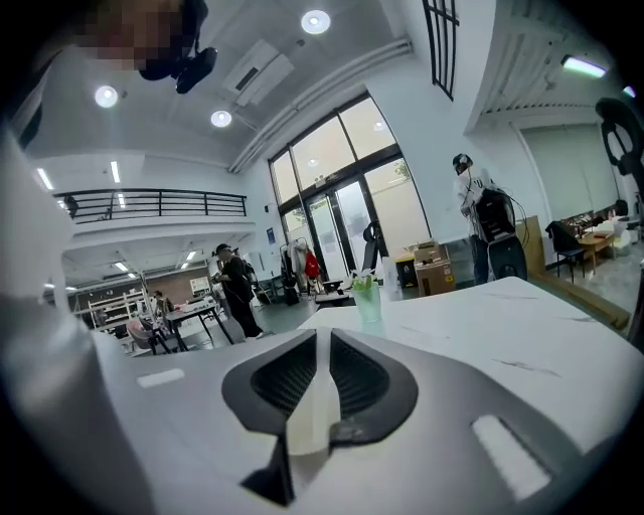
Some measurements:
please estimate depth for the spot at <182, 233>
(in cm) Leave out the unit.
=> 290.2
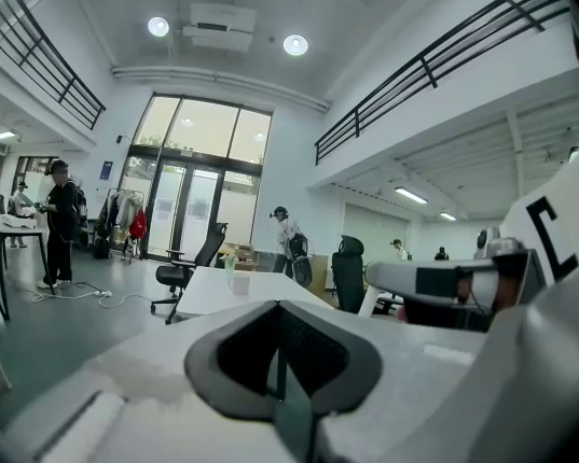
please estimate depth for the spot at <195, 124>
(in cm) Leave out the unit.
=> 305.3
